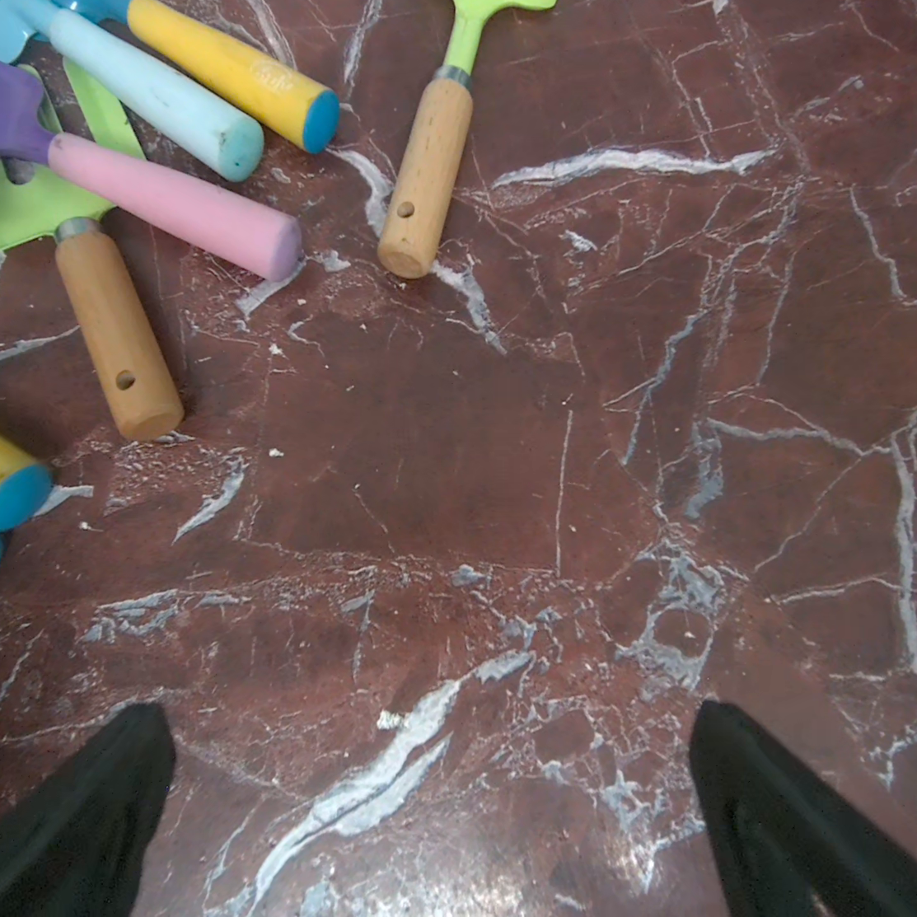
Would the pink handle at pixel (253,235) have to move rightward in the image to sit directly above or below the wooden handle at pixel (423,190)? yes
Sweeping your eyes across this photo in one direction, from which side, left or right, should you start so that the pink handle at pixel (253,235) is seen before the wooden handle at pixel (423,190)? left
